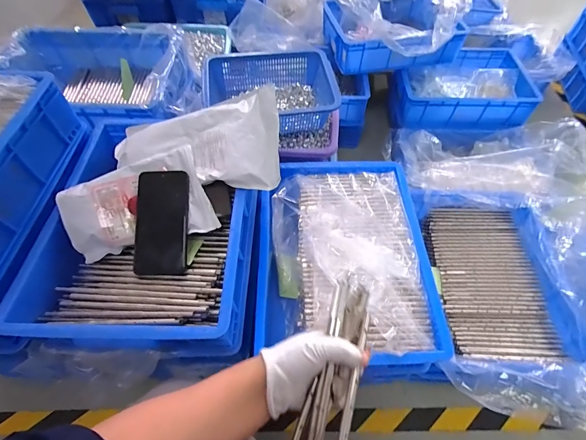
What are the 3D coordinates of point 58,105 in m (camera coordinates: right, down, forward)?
(-0.396, -0.193, 0.536)

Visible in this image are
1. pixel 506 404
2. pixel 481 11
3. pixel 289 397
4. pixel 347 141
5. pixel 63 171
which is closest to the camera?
pixel 289 397

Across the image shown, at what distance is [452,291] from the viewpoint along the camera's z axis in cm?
69.7

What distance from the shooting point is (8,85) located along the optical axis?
1.536 ft

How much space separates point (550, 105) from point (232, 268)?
1.54 m

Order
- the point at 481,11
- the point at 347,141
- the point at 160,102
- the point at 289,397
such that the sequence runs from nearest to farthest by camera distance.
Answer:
the point at 289,397, the point at 160,102, the point at 347,141, the point at 481,11

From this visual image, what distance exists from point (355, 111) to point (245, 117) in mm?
597

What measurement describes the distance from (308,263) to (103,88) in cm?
70.5

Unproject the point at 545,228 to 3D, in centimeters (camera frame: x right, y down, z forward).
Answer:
(56.4, 1.9, 70.7)

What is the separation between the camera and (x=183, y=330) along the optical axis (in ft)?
1.29

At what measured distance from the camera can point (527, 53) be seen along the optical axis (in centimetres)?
136.3

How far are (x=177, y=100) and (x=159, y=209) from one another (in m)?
0.35

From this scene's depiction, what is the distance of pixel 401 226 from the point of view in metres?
0.61

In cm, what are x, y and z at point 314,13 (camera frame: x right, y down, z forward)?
(7.6, -73.0, 111.9)

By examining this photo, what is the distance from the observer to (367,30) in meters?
1.00

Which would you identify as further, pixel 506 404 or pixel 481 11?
pixel 481 11

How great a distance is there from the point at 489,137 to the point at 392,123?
1.039 feet

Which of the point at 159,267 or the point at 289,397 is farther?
the point at 159,267

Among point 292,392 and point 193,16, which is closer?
point 292,392

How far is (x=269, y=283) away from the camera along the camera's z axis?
0.62 meters

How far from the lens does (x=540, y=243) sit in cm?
70.1

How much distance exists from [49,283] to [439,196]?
779mm

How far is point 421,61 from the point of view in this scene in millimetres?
1073
